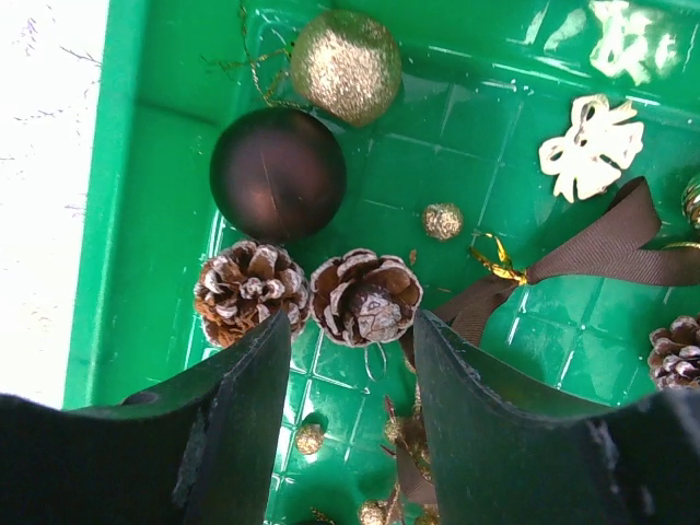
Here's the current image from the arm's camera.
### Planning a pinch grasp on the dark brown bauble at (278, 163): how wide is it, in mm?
That'd be about 45 mm.

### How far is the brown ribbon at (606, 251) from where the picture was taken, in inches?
6 in, roughly.

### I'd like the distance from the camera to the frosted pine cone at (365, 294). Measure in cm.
15 cm from the camera.

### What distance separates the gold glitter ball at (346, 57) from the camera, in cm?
Looks like 13 cm.

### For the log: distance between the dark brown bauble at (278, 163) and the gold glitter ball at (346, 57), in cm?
The distance is about 4 cm.

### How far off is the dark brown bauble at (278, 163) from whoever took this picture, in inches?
About 5 in.

